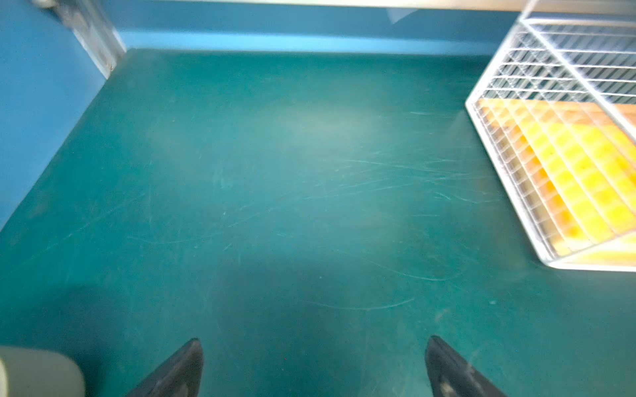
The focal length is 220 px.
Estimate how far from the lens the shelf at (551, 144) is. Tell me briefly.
0.18 m or so.
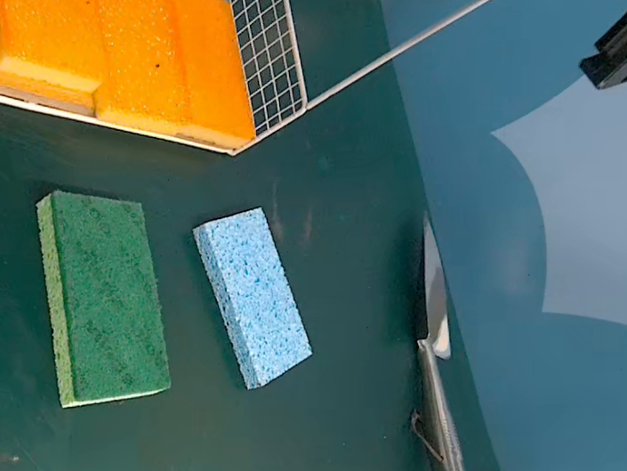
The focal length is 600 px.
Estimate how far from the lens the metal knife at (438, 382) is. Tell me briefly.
0.64 m or so.
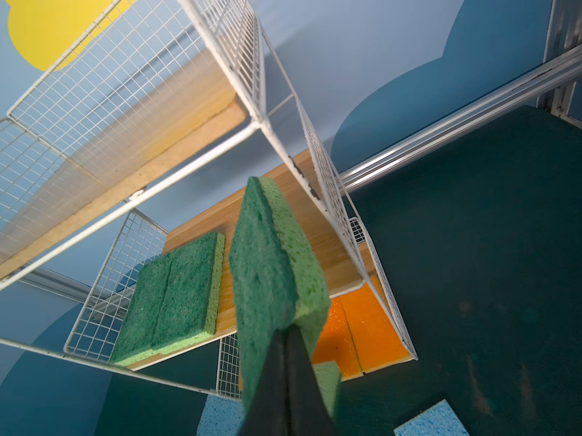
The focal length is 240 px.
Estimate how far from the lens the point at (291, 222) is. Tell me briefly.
0.13 m or so.
